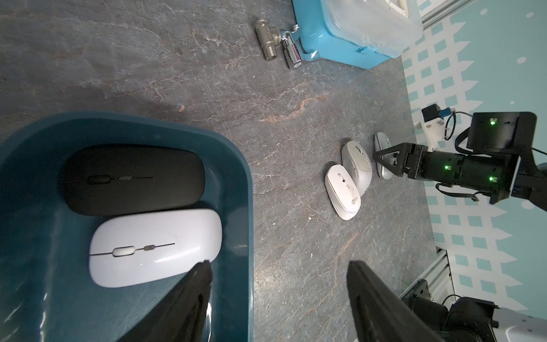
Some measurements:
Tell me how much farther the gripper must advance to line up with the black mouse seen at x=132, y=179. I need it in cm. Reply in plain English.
Looking down the gripper's axis, the fingertips are behind the black mouse seen at x=132, y=179 by 8.8 centimetres.
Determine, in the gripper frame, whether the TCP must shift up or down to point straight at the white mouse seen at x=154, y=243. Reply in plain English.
To aim directly at the white mouse seen at x=154, y=243, the end effector must shift, in its own frame, down.
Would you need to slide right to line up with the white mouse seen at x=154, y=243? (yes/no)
no
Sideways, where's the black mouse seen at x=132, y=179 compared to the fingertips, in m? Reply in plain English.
Centering the tool tip on the black mouse seen at x=132, y=179 calls for a sideways translation of 0.131 metres to the left.
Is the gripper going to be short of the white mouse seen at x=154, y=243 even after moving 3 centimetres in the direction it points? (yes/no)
yes
